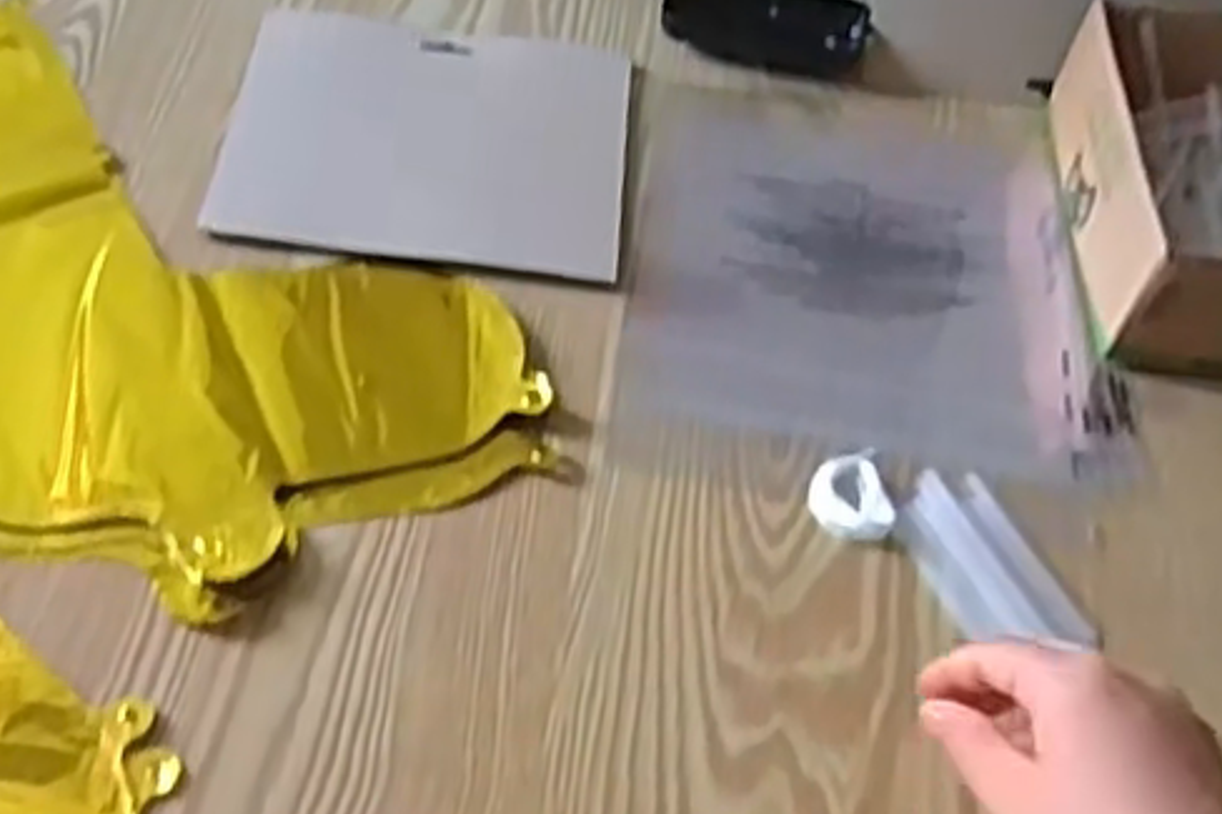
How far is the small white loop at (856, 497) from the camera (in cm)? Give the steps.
Edge pixels: (805, 506), (894, 506)
Physical size: about 3.5 cm
Size in the image = 894 - 805 = 89 px
Focal length: about 1440 px
Depth = focal length * physical size / size in the image = 1440 * 3.5 / 89 = 56.6 cm
